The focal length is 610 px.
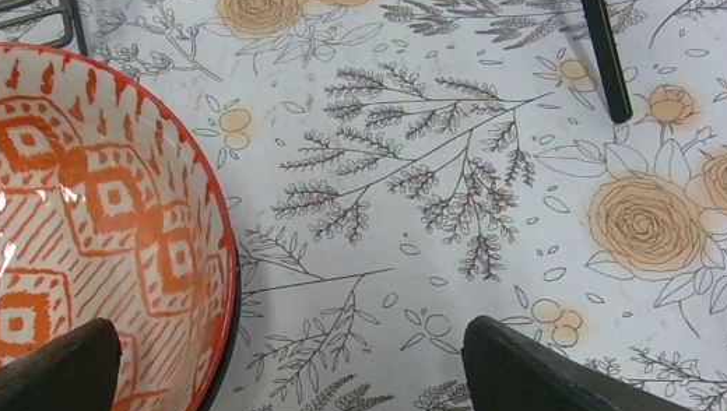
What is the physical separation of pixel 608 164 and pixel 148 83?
7.29 inches

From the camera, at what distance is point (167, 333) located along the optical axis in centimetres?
16.1

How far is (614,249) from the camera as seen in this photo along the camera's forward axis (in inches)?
8.70

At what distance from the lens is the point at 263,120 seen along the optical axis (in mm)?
243

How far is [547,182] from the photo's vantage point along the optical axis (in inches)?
9.20

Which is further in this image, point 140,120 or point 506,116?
point 506,116

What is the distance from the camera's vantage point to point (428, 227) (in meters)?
0.22

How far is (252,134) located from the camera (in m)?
0.24

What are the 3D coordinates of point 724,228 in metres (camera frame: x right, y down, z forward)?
(0.126, 0.009, 0.227)

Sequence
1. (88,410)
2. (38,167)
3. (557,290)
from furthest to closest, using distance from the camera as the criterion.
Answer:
(557,290) > (38,167) > (88,410)

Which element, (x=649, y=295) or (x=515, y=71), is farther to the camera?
(x=515, y=71)

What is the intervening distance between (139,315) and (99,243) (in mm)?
26

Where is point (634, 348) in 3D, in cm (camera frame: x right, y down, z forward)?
(8.7, 4.7, 20.3)

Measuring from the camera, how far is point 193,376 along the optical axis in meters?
0.13

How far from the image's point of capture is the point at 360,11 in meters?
0.28

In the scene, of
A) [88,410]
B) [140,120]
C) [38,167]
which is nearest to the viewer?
[88,410]

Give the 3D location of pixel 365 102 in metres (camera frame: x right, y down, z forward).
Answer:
(0.000, -0.041, 0.249)

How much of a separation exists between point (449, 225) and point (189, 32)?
143 millimetres

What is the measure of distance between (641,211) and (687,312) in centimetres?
3.9

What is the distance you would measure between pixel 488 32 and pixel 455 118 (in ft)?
0.16

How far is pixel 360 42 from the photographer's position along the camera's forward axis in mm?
266

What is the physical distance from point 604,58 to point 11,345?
0.23 metres

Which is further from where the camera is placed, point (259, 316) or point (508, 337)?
point (259, 316)
